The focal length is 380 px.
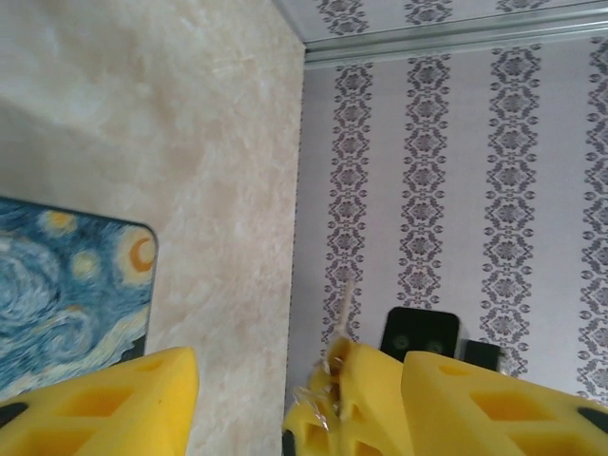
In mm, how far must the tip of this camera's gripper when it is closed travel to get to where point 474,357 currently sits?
138

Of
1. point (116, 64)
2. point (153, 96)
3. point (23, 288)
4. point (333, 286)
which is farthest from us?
point (333, 286)

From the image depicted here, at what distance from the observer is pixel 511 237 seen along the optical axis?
0.595 meters

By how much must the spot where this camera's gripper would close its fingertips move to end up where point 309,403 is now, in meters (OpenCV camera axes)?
(0.003, 0.022, 0.028)

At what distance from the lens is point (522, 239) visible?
0.589 m

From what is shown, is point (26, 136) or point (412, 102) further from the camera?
point (412, 102)

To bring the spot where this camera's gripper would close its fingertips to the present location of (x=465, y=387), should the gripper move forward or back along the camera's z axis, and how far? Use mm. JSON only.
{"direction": "back", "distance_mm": 22}

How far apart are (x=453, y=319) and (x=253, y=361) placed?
375mm

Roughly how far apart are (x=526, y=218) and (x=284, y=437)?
595 millimetres

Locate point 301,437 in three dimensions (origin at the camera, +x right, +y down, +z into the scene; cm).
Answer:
(0.1, 7.0, 12.6)

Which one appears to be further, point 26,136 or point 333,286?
point 333,286

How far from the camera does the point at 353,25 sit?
0.642 m

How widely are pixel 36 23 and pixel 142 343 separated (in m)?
0.204

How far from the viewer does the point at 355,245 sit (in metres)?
0.684

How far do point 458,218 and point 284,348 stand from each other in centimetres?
36.4

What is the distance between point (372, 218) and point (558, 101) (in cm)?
34.2

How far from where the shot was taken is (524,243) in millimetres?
588

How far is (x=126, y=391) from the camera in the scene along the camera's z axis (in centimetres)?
7.0

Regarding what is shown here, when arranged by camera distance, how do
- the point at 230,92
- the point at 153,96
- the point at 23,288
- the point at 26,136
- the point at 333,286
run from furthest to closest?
the point at 333,286 > the point at 230,92 > the point at 153,96 > the point at 26,136 > the point at 23,288

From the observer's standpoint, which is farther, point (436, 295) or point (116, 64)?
point (436, 295)

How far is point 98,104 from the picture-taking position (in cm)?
26.8

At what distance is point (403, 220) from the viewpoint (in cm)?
65.7

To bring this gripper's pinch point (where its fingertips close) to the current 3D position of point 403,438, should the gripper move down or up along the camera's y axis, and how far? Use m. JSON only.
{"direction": "down", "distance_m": 0.025}

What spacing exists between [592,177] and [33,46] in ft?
2.277

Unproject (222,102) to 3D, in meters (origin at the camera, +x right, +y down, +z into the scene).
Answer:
(-0.084, -0.145, 0.418)

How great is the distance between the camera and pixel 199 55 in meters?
0.375

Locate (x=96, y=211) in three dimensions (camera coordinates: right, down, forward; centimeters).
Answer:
(-14.7, -1.4, 27.1)
